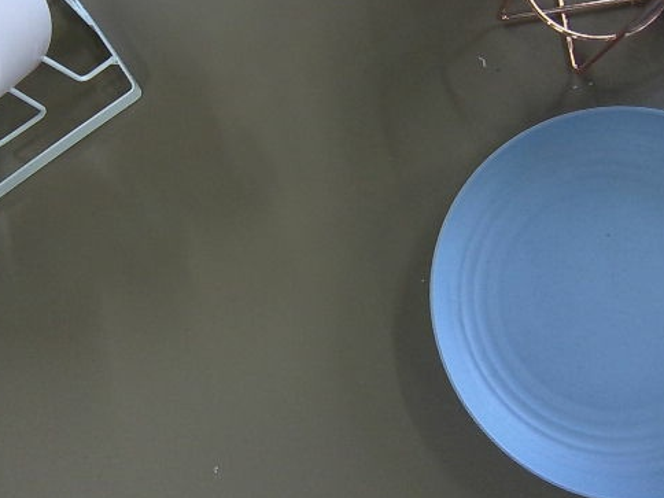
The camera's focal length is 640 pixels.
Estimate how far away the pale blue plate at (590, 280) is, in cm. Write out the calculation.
Real size ≈ 22.5 cm
Opposite edges: (590, 110), (590, 495)
Size in pixels = 495 - 110 = 385 px
Distance from the camera = focal length * real size / size in pixels = 640 * 22.5 / 385 = 37.4 cm
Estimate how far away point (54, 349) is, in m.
0.41
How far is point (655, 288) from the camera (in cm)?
39.3
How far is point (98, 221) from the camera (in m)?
0.42
